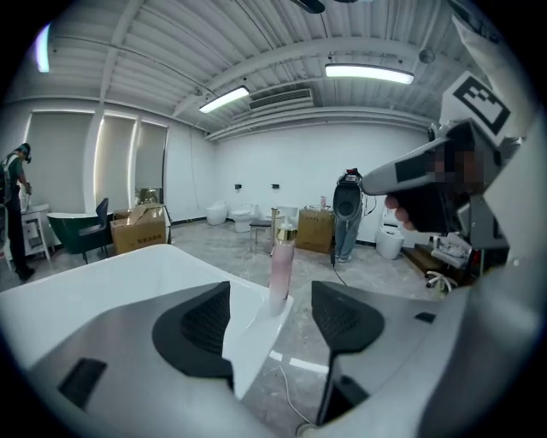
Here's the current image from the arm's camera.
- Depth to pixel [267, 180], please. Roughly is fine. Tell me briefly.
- It's roughly 11 ft from the lens.
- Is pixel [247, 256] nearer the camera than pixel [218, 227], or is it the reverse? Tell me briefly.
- It looks like pixel [247, 256] is nearer.
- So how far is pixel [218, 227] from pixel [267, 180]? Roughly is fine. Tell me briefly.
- They're about 6 ft apart.
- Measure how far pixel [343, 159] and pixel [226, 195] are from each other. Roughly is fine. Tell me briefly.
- My estimate is 11 ft.
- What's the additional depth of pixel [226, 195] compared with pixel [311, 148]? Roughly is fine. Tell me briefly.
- Pixel [226, 195] sits 4 ft further back.
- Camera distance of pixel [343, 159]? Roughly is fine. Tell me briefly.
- Somewhere near 8 ft.
